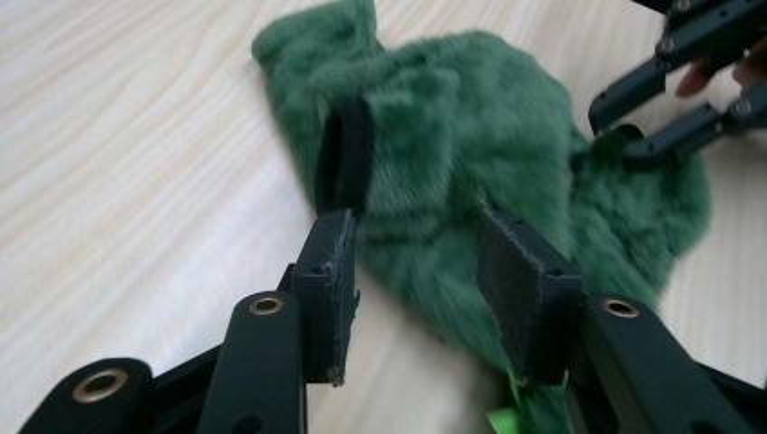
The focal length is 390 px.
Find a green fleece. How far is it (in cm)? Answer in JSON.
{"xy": [478, 140], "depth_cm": 16.1}
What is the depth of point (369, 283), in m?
0.179
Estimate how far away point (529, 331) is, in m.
0.076
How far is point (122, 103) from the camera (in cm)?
20.5
